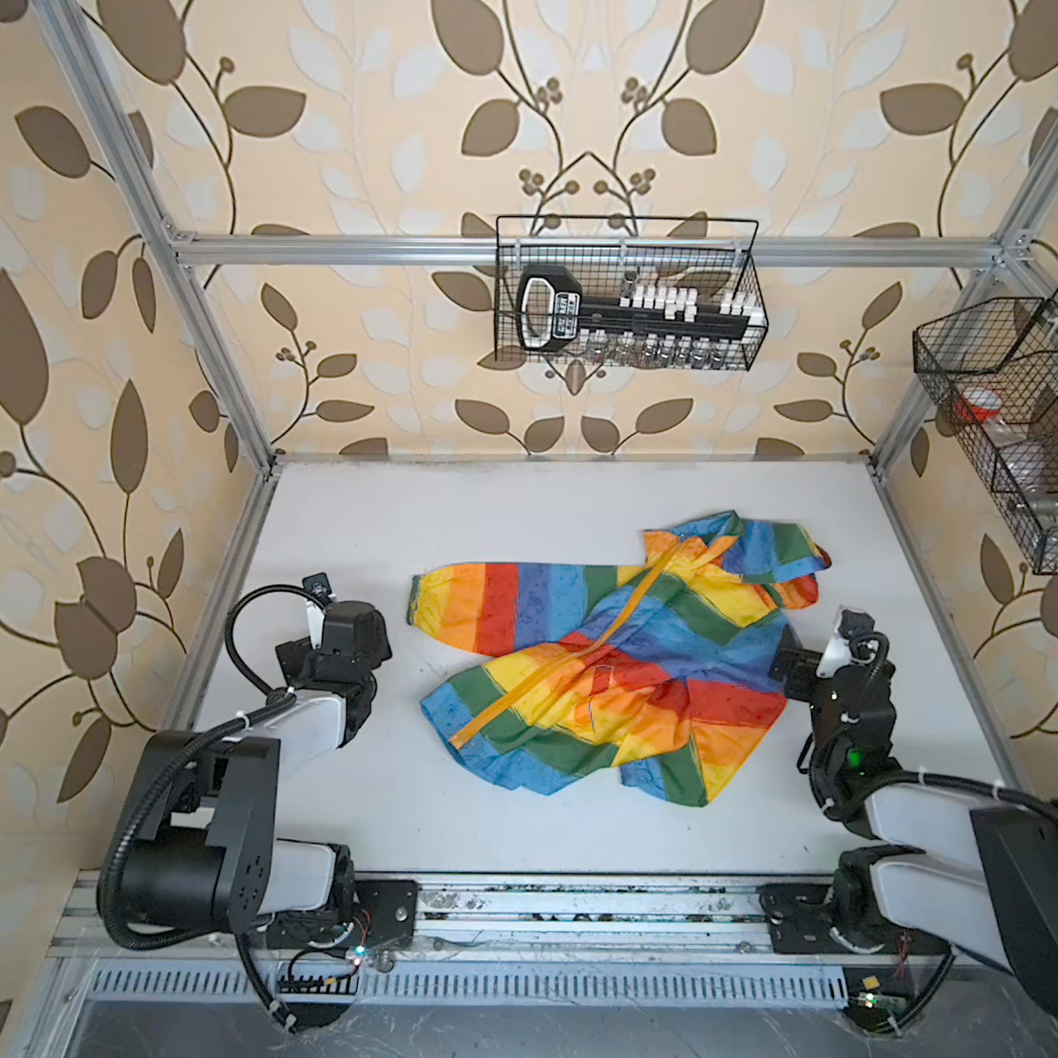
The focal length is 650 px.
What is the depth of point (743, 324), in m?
0.844
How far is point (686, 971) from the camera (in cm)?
72.1
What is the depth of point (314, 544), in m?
1.106
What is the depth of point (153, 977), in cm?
72.1
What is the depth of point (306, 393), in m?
1.157
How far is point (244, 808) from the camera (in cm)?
44.6
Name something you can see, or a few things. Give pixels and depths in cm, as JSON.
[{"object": "black white tool in basket", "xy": [553, 312], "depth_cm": 84.9}, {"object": "red lidded clear container", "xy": [977, 405], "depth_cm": 81.9}]
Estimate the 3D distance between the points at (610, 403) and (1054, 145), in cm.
67.7
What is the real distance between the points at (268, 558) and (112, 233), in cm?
51.9
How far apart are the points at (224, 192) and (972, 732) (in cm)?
127.4
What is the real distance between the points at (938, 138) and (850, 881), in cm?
89.4
